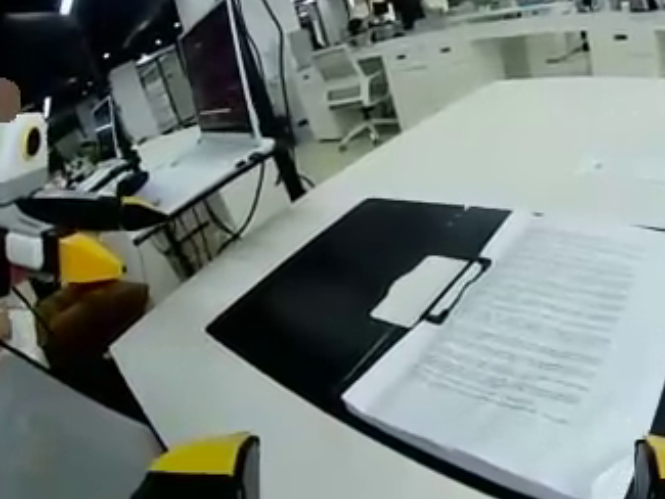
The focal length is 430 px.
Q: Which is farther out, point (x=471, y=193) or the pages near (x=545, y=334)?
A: Point (x=471, y=193)
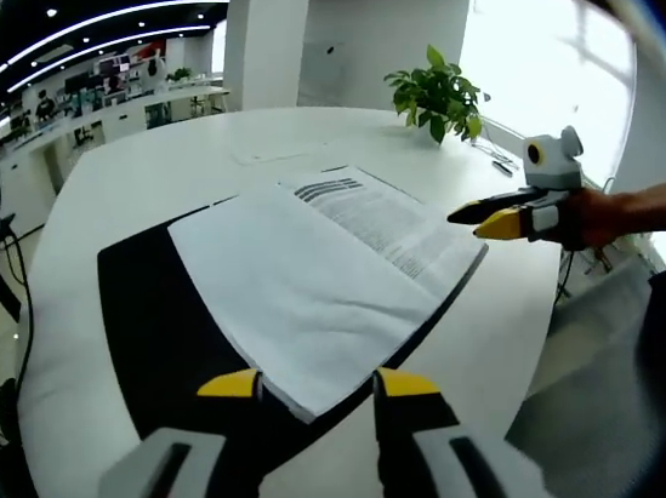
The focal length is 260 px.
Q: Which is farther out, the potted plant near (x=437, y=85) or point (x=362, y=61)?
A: Point (x=362, y=61)
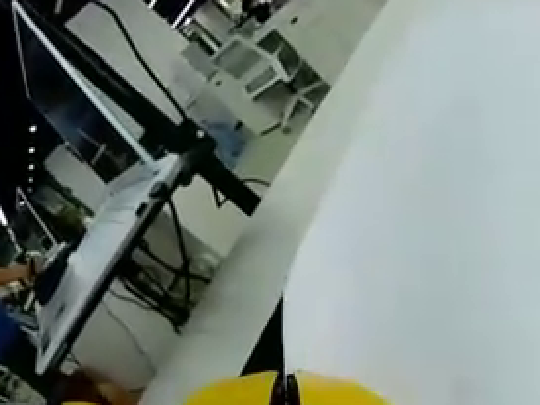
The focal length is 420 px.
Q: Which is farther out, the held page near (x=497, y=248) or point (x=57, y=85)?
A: Point (x=57, y=85)
